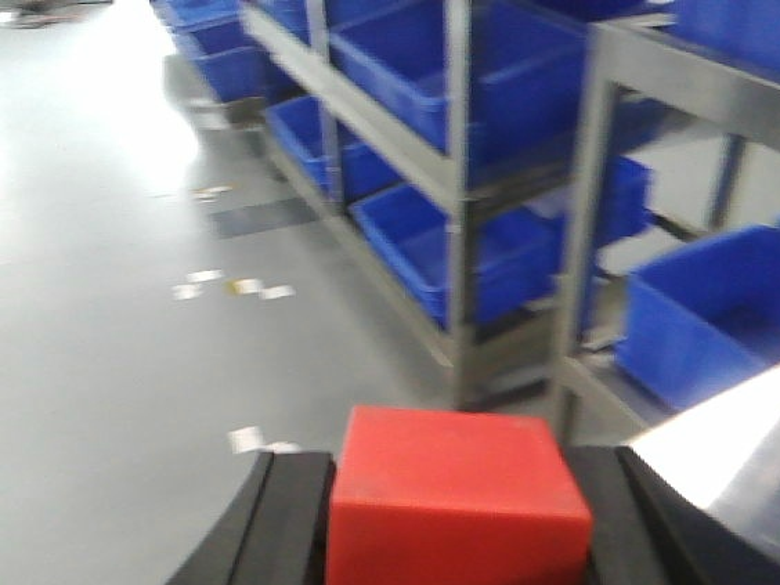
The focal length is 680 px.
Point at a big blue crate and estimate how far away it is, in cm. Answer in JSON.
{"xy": [729, 304], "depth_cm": 114.4}
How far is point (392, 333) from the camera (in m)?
1.722
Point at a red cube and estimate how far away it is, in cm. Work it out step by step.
Pixel: (459, 519)
Edge pixels: (330, 533), (587, 550)
Apparent size = √((587 - 330)² + (550 - 533)²) = 258 px
Physical size ≈ 3.3 cm
Depth = focal length × physical size / apparent size = 680 × 3.3 / 258 = 8.7 cm
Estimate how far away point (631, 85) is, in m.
0.832
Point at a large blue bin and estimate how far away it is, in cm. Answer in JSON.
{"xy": [392, 54], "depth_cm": 155.7}
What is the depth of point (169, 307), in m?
1.777
